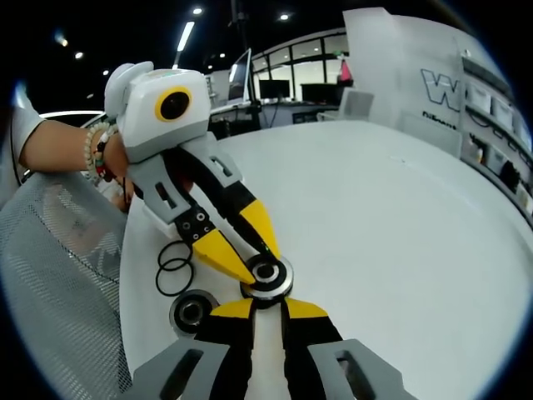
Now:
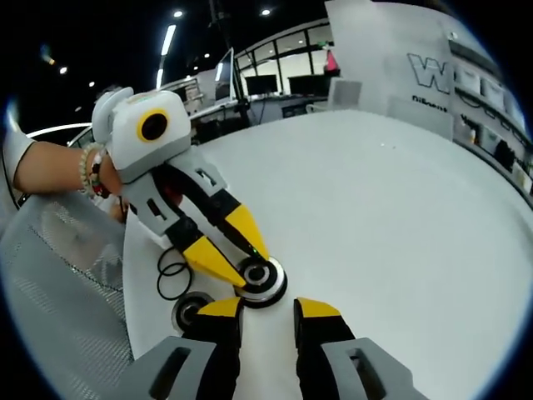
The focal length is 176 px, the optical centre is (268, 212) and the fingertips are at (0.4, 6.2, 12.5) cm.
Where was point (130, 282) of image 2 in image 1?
[127, 275]
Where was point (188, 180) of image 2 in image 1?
[202, 167]
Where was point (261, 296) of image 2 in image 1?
[268, 294]
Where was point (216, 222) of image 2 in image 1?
[228, 216]
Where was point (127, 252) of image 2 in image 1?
[127, 243]
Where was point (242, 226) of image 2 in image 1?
[257, 222]
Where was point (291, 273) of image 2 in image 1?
[299, 274]
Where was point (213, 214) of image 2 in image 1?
[226, 206]
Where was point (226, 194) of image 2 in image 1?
[241, 187]
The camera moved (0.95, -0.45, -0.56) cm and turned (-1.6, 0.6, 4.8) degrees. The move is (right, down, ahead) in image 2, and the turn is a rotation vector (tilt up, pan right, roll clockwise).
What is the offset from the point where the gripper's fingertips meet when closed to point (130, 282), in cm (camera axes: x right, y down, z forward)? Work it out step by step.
In image 1: (127, 275)
Lens distortion: too large to triangulate
Depth by eye ≈ 15.1 cm
Right of the camera ≈ -16.7 cm
Down from the camera ≈ 8.4 cm
Offset = (right, down, depth) - fingertips = (-16.7, 8.4, 15.1) - (0.4, 6.2, 12.5) = (-17.1, 2.2, 2.6) cm
Between the fingers? no
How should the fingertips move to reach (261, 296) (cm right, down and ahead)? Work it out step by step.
In image 1: (268, 294)
Lens distortion: too large to triangulate
Depth by eye ≈ 11.9 cm
Right of the camera ≈ -0.5 cm
Down from the camera ≈ 6.1 cm
Offset = (right, down, depth) - fingertips = (-0.5, 6.1, 11.9) - (0.4, 6.2, 12.5) = (-0.9, -0.1, -0.6) cm
Between the fingers? yes
